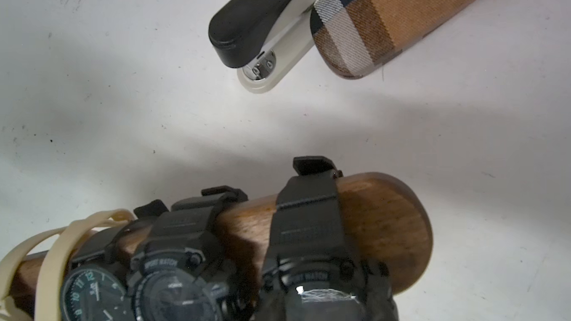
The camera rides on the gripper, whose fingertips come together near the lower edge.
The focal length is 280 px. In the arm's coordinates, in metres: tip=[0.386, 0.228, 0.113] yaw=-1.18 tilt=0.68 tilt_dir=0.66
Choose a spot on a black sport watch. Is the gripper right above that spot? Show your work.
Black sport watch: at (95, 302)
Going straight down, the gripper lands at: (324, 305)
Gap right in the picture ≈ -0.110 m
Gap up in the picture ≈ -0.010 m
Picture right, in the arm's axes = (cos(yaw), sin(yaw)) = (cos(-1.18), sin(-1.18)) = (0.381, -0.925)
Picture up, in the arm's axes = (-sin(yaw), cos(yaw)) = (0.925, 0.381)
Move = gap right · picture right + gap up · picture up = -0.110 · (0.381, -0.925) + (-0.010) · (0.925, 0.381) = (-0.051, 0.098) m
Goal = tip + move = (0.386, 0.228) + (-0.051, 0.098) = (0.335, 0.326) m
Length of the move = √((-0.051)² + 0.098²) = 0.110 m
Lined up (within 0.02 m)? 0.110 ≥ 0.02, so no
